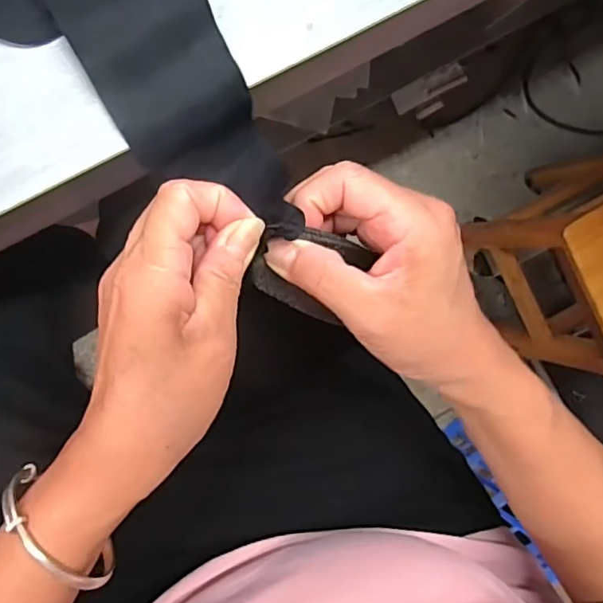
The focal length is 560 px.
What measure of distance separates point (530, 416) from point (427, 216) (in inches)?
4.61

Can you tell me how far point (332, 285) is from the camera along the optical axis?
0.832 feet

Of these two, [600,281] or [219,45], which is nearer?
[219,45]

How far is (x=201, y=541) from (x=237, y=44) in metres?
0.333

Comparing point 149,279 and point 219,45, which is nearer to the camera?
point 149,279

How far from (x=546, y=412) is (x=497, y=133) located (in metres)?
0.932

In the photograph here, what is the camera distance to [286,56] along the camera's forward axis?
291 mm

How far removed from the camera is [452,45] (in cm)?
84.8

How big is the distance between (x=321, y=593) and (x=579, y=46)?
1240mm

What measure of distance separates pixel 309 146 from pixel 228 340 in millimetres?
884

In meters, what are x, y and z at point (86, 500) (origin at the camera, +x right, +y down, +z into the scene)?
(-0.087, 0.080, 0.224)

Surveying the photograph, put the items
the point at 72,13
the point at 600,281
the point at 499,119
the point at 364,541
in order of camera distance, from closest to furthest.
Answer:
the point at 72,13
the point at 364,541
the point at 600,281
the point at 499,119

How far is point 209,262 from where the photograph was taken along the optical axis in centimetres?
24.4

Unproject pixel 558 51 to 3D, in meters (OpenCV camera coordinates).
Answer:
(0.484, -0.481, 1.113)

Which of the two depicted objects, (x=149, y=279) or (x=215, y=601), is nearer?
(x=149, y=279)

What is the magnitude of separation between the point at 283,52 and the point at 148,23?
72 mm

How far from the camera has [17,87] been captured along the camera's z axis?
0.261m

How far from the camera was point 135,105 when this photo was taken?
0.892 feet

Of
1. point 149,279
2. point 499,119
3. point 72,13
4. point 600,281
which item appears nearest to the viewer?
point 149,279

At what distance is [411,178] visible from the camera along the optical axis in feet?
3.643

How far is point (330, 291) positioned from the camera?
10.00 inches

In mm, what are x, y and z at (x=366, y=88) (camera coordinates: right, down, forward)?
(95, -324, 852)

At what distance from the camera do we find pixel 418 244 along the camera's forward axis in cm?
25.2
